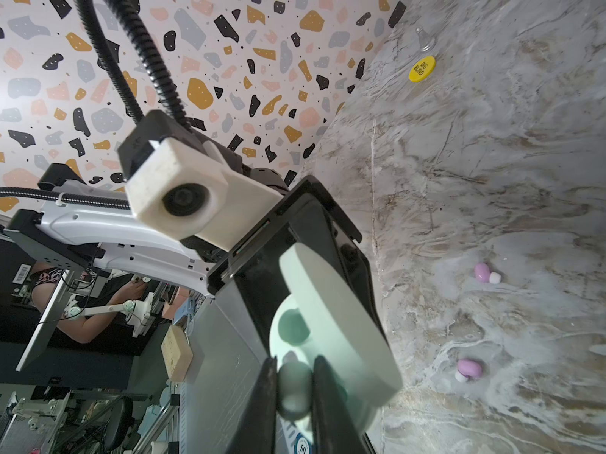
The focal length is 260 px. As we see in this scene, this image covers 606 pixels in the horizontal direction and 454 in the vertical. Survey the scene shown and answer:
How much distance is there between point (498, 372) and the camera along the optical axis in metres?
0.265

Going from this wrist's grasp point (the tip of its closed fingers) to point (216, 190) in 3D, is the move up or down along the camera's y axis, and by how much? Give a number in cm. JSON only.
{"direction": "up", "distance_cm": 6.5}

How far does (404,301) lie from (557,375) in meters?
0.156

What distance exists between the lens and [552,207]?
0.929ft

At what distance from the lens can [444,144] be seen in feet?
1.343

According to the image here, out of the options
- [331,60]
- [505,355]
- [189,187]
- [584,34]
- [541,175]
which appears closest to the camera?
[189,187]

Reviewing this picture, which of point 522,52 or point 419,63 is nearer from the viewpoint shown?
point 522,52

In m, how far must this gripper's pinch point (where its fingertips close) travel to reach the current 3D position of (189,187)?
0.082

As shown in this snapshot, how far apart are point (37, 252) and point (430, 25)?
76.5 centimetres

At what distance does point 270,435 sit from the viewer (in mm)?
62

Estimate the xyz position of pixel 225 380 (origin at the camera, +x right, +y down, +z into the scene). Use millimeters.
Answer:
(-185, 340, 598)

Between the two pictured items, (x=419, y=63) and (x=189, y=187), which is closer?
(x=189, y=187)

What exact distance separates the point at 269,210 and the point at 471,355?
0.279m

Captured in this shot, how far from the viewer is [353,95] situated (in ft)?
2.162

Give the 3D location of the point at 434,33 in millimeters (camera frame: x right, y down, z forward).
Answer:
(266, -368, 520)

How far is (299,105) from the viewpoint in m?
0.709

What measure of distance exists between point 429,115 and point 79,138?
74.2 cm

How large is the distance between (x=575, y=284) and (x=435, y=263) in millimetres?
130

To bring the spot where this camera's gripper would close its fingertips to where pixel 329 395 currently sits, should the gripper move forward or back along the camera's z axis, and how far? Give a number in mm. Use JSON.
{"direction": "back", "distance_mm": 22}

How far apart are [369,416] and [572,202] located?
329 millimetres

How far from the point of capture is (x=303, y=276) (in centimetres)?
8.5

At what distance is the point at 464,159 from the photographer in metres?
0.377

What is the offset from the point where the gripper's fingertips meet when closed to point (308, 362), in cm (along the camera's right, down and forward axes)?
(0.6, 0.4, 1.4)

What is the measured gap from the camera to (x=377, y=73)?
0.617 m

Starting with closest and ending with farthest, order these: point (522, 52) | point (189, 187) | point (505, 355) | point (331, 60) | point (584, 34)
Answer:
point (189, 187) → point (505, 355) → point (584, 34) → point (522, 52) → point (331, 60)

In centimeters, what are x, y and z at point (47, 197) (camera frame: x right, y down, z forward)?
(-29.8, -3.2, 28.7)

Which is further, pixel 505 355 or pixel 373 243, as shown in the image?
pixel 373 243
